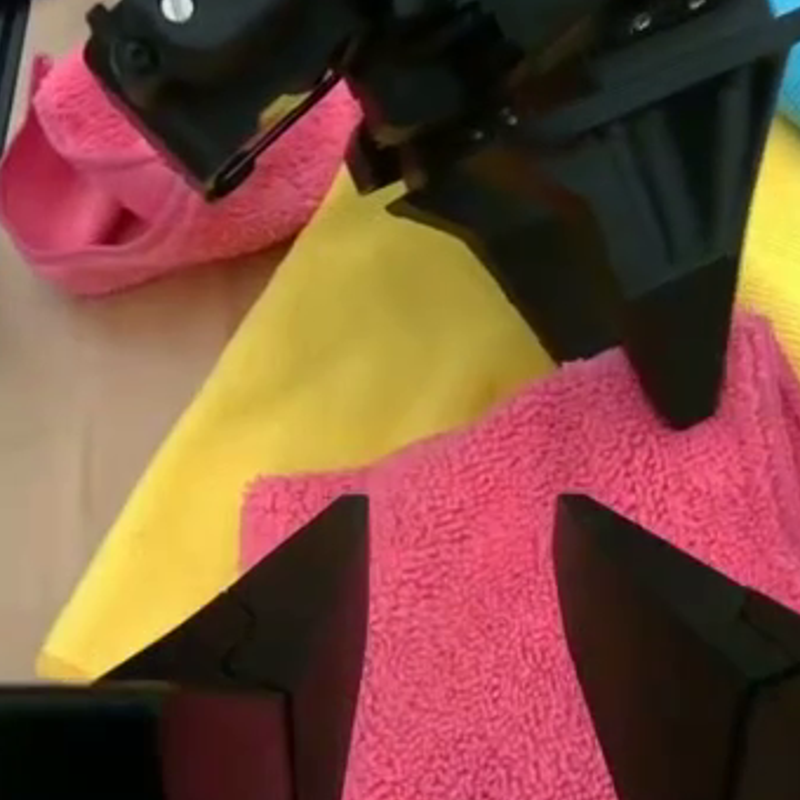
The pink towel at (471,721): does the gripper go up or down in its camera picture to point straight at it? Reply in plain English. Needs to go down.
You're trying to reach the yellow towel at (384,344). Move left or right? Reply in plain English. Should be left.
how much further does the gripper need to advance to be level with the pink towel at (471,721)
Reply in plain English. Looks like 3.7 centimetres.
